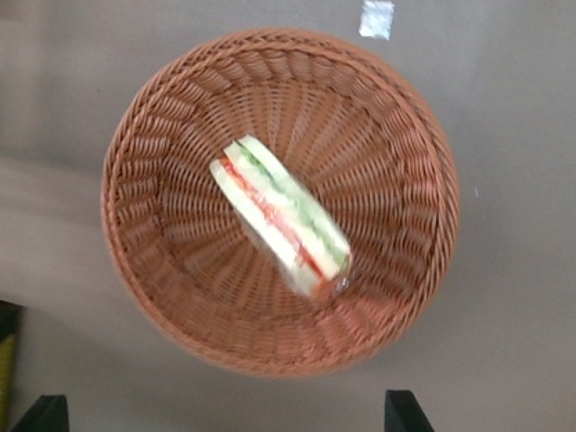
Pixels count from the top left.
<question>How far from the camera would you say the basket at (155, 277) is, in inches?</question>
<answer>Roughly 19.1in from the viewpoint.</answer>
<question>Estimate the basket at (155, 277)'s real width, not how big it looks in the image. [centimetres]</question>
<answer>Around 29.1cm, I'd say.</answer>
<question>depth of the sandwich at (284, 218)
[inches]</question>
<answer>That's 15.9in.</answer>
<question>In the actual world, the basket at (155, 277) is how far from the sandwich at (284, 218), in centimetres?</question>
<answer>Approximately 14.9cm.</answer>
